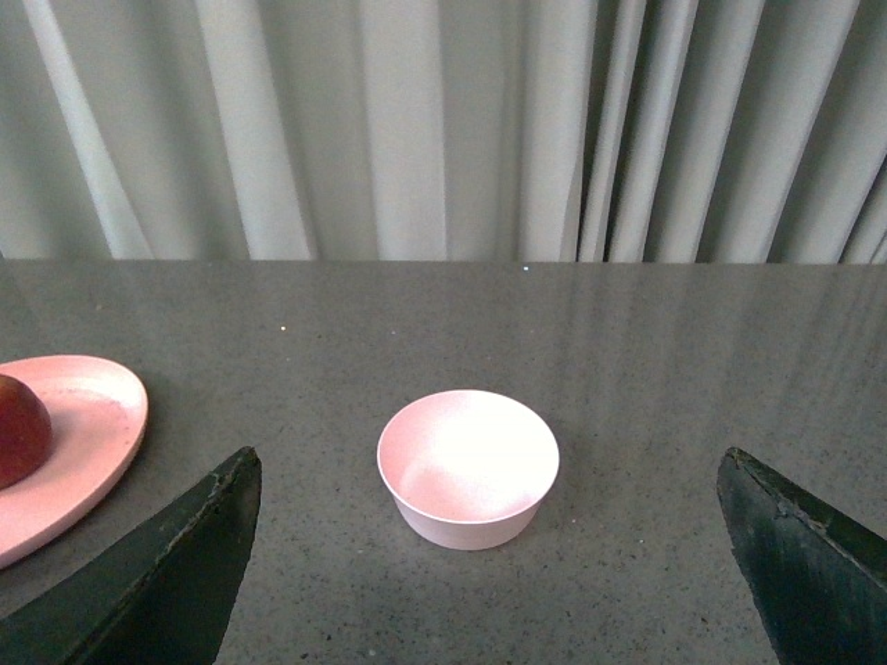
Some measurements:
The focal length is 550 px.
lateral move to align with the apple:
Left by 31 centimeters.
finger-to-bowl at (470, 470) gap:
32 centimeters.
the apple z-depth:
39 centimeters.
